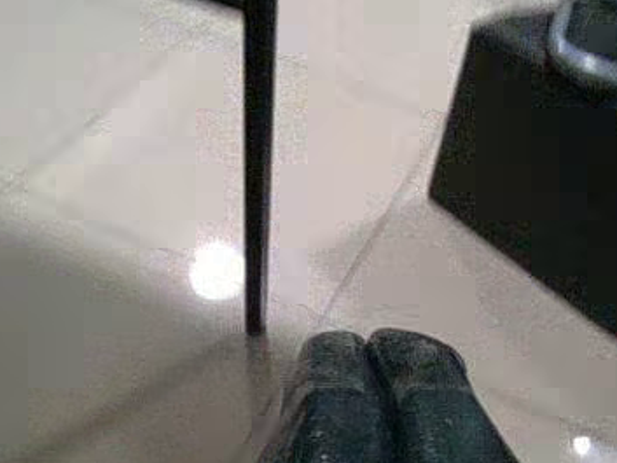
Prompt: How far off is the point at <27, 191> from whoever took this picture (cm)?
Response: 107.4 centimeters.

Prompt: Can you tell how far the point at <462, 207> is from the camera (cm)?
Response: 109.2 centimeters.

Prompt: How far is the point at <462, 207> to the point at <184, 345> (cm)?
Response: 46.8 centimeters.

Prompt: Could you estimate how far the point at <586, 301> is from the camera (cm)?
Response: 98.9 centimeters.

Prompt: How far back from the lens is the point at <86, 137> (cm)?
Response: 117.1 centimeters.

